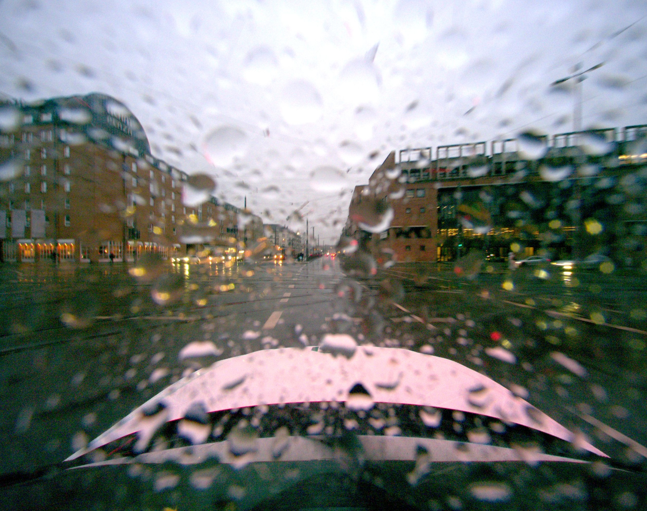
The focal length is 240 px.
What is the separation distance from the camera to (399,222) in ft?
142

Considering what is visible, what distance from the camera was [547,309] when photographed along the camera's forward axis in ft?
21.8

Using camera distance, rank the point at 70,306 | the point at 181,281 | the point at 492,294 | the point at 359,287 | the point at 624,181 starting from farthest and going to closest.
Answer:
1. the point at 624,181
2. the point at 181,281
3. the point at 359,287
4. the point at 492,294
5. the point at 70,306

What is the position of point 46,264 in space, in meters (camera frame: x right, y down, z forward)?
(-41.36, 1.47, 35.50)

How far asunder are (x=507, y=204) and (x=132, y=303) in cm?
4503

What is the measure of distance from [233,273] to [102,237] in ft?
73.5

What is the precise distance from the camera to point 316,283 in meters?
12.7

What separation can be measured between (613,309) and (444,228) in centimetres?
3755

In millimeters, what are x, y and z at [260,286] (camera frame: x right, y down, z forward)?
(-3282, 1542, 11790)

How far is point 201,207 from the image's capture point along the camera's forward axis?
69.4m

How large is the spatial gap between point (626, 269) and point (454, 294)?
20755mm

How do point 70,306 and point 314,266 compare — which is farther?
point 314,266

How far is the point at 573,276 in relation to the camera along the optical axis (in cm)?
1715

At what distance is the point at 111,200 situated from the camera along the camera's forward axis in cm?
4162

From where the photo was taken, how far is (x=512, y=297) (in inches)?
339

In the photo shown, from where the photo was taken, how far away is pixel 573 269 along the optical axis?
17219 mm

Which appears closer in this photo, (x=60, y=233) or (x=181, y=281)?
(x=181, y=281)

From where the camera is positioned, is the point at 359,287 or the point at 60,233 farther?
the point at 60,233

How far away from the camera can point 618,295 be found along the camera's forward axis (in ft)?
28.5

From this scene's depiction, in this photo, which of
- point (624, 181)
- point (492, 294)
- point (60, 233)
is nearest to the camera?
point (492, 294)

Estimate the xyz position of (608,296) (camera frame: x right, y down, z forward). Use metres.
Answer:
(9.99, 1.48, 8.61)

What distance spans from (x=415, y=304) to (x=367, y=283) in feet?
16.9

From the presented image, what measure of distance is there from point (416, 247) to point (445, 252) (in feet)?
15.6
